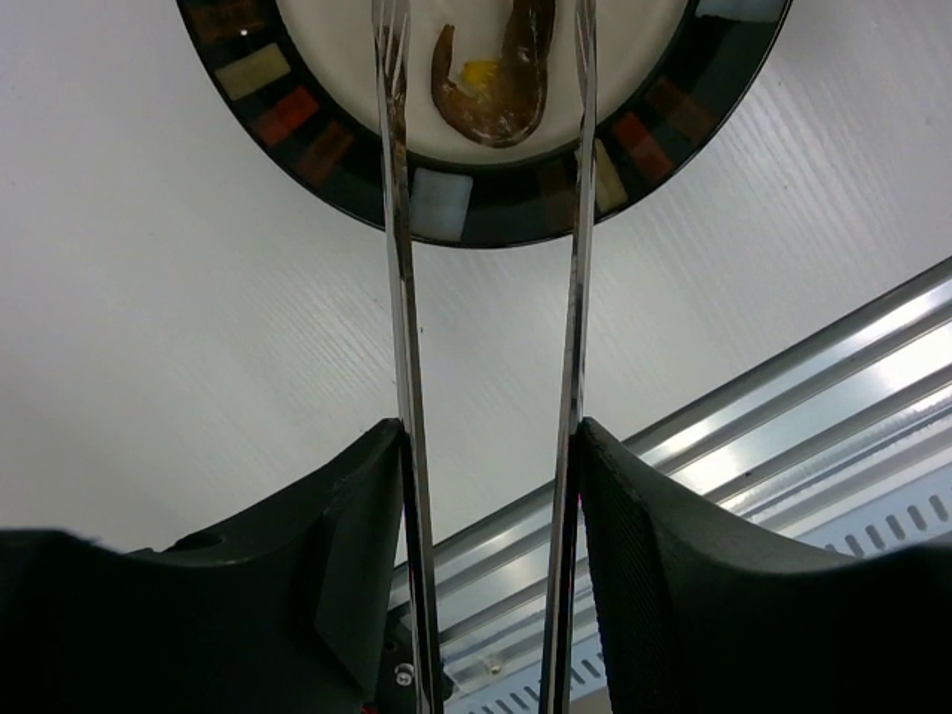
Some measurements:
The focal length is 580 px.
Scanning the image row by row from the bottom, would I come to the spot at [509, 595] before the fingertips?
yes

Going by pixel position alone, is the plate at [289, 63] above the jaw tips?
yes

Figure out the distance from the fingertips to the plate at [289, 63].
172 millimeters

